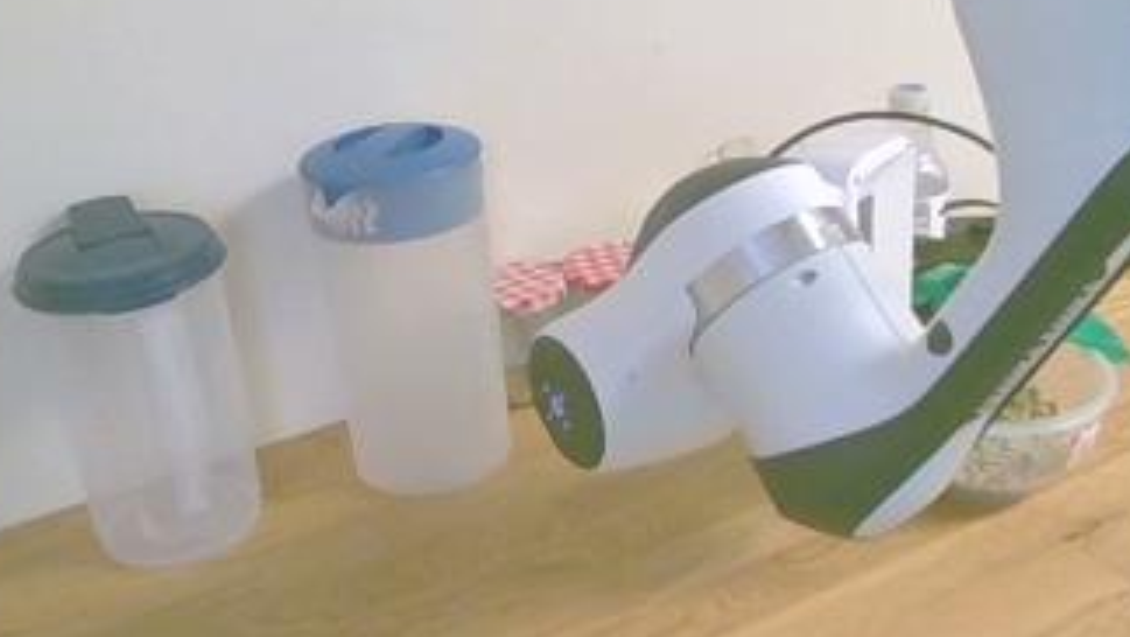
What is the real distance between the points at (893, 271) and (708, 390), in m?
0.183
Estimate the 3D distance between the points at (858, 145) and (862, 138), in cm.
1.3
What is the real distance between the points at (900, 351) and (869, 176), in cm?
19.1
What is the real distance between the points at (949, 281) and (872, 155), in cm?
13.8
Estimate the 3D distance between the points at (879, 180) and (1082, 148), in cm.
29.5
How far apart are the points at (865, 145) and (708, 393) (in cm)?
18.3
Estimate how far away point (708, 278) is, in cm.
61.6
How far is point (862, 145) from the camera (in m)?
0.762
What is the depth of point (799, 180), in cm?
62.6
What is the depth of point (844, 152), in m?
0.756
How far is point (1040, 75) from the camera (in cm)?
47.3
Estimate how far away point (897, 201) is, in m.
0.786
